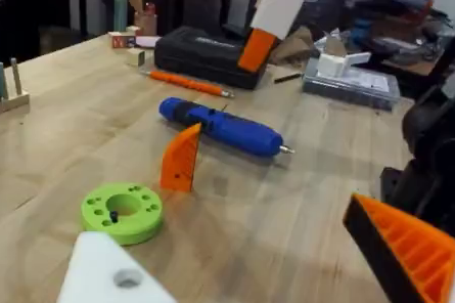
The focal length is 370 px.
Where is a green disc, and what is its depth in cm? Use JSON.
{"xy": [130, 199], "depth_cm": 41.7}
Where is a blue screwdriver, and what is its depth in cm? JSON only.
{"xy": [241, 132], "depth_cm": 54.1}
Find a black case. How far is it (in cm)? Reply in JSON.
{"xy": [200, 55], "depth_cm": 76.5}
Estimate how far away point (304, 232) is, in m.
0.43
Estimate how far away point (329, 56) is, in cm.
80.8
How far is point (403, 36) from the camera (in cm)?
135.3
